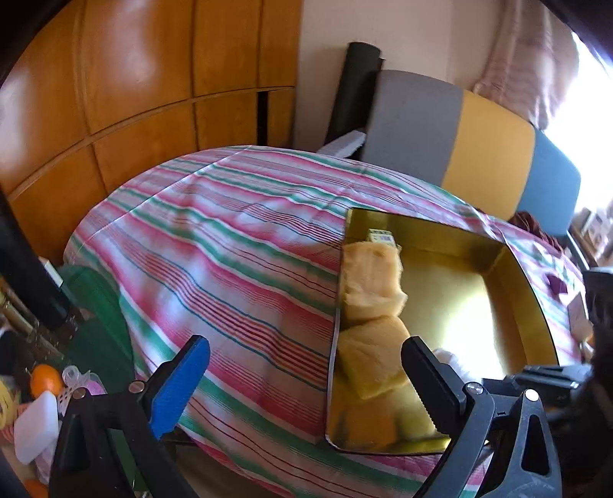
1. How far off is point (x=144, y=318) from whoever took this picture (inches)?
Maybe 8.1 inches.
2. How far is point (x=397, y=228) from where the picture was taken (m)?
Close to 0.311 metres.
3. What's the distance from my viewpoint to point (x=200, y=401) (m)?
Approximately 0.168 metres.
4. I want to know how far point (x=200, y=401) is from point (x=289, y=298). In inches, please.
~5.6 inches
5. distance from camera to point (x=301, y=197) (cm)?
About 40.8 centimetres.
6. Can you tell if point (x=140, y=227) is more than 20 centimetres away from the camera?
Yes
